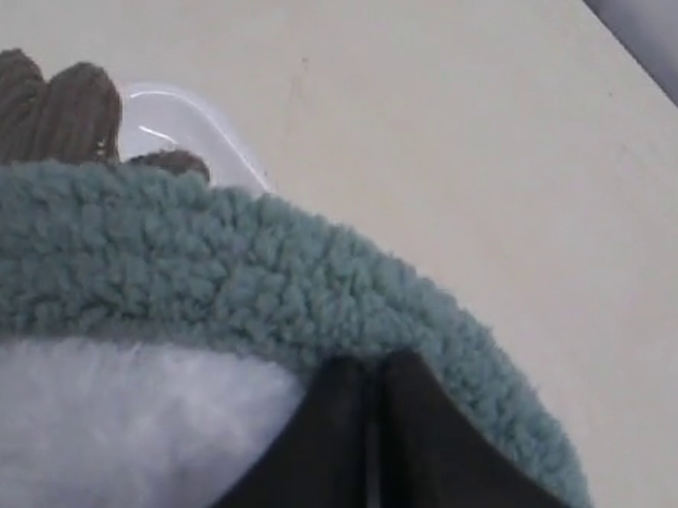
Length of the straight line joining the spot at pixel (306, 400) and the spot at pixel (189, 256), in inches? 1.1 in.
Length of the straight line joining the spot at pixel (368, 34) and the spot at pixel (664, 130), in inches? 6.4 in.
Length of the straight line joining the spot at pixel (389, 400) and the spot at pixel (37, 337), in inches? 2.1 in.
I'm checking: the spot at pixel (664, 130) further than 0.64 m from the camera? No.
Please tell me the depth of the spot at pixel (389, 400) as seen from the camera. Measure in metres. 0.101 m.
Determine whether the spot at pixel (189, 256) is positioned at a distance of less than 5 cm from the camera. No.
